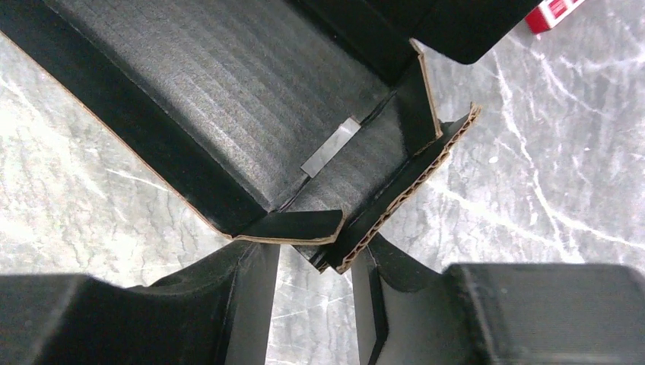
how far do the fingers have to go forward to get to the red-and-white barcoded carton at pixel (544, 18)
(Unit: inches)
around 4.7 inches

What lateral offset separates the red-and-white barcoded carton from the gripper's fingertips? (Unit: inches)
right: 5.3 inches

